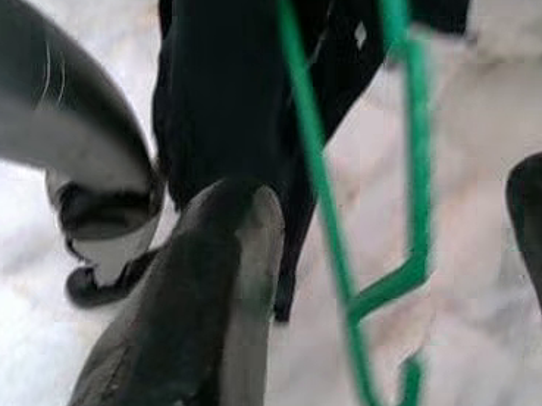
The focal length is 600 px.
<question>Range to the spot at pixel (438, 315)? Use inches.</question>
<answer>34.0</answer>
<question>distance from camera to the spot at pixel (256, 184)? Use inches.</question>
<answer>3.7</answer>
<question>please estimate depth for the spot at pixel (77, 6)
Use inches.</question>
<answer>43.0</answer>
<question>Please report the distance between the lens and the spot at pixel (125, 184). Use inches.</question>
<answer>19.6</answer>
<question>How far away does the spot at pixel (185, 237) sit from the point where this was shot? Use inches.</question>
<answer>3.0</answer>
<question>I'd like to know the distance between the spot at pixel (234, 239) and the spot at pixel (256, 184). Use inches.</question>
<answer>0.9</answer>
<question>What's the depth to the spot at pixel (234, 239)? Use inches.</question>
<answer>2.9</answer>
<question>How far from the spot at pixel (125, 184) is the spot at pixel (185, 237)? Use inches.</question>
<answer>17.2</answer>
